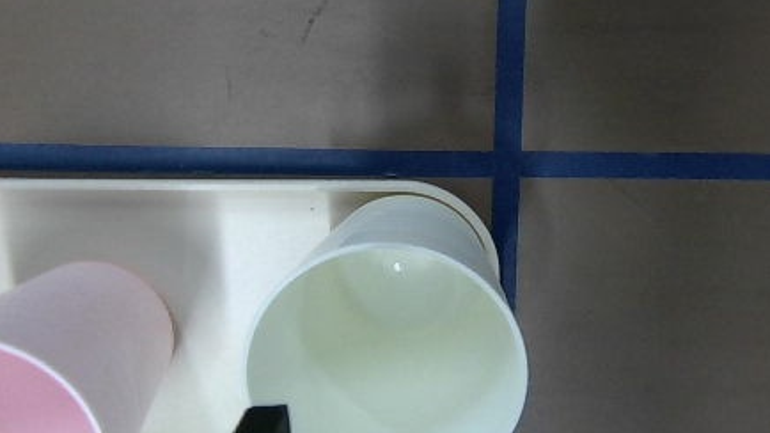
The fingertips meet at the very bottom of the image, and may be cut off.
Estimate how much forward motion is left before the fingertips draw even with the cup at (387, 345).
14 centimeters.
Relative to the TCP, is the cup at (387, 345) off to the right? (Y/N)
N.
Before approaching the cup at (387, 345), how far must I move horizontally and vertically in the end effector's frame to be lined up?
5 centimeters to the left, 4 centimeters down.
